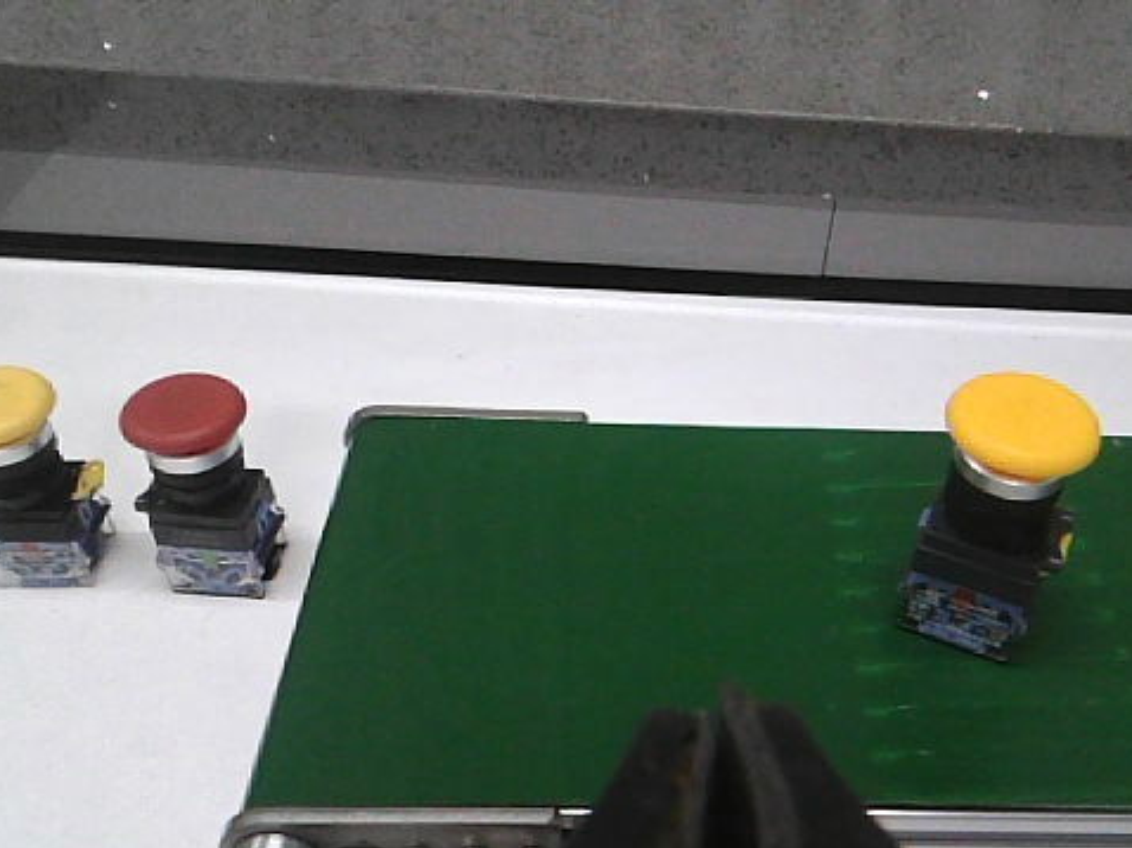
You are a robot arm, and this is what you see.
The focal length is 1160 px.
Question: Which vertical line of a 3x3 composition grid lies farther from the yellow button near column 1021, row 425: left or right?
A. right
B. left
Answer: B

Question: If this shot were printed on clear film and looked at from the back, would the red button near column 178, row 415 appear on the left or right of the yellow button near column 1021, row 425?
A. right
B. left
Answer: A

